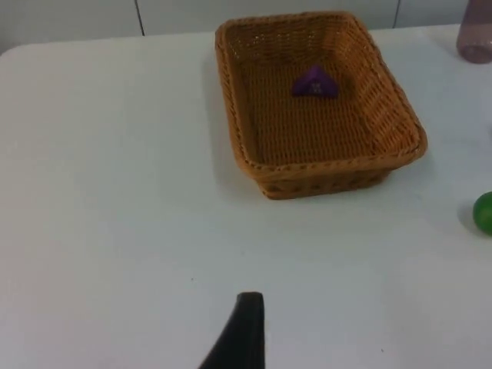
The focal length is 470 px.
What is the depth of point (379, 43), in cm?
74.2
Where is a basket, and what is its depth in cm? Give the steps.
Location: (311, 145)
Edge pixels: (228, 115), (400, 88)
Size in the image = √((400 - 228)² + (115 - 88)²) = 174 px
True size ≈ 20.4 cm
Distance = focal length · true size / size in the image = 470 · 20.4 / 174 = 55.1 cm
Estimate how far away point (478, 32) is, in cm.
65.5
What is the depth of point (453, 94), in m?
0.65
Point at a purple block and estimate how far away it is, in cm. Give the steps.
Location: (315, 82)
Edge pixels: (296, 80), (335, 82)
Size in the image = √((335 - 296)² + (82 - 80)²) = 39 px
True size ≈ 5.3 cm
Distance = focal length · true size / size in the image = 470 · 5.3 / 39 = 63.9 cm
